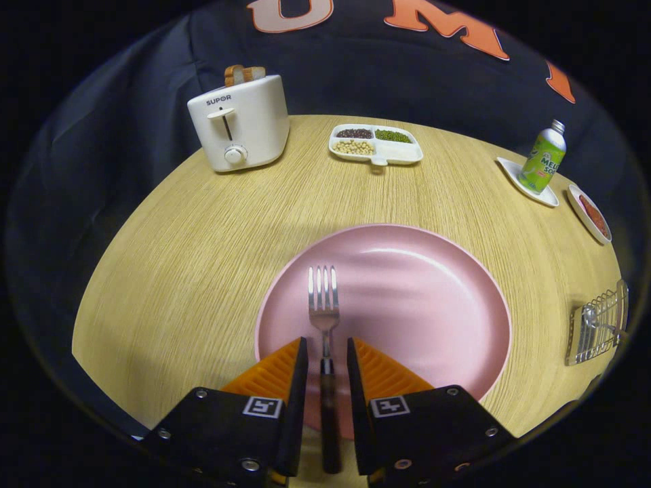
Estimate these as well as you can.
**Question:** Could you figure out which of the toaster at (239, 122) and pixel (298, 300) is farther away?
**Answer:** toaster at (239, 122)

**Question:** what depth is the wooden table at (193, 224) at
(in millimetres) Just the number.
**Answer:** 254

**Question:** Which is farther from the spot the photo was taken from, the pink plate at (424, 298) or the divided snack tray at (375, 144)?
**Answer:** divided snack tray

**Question:** What is the distance between the camera and pixel (269, 297)? (in millimetres) Just the number.
**Answer:** 159

**Question:** What's the distance to pixel (215, 245) from the camera position? (in millimetres) Just the number.
**Answer:** 229

**Question:** How far is the toaster at (239, 122) to the pink plate at (424, 298)? (in millimetres) Just the number.
**Answer:** 320

**Question:** What's the length of the vector from the wooden table at (193, 224) to the fork at (324, 318)? (in millimetres) Just the number.
**Answer:** 217

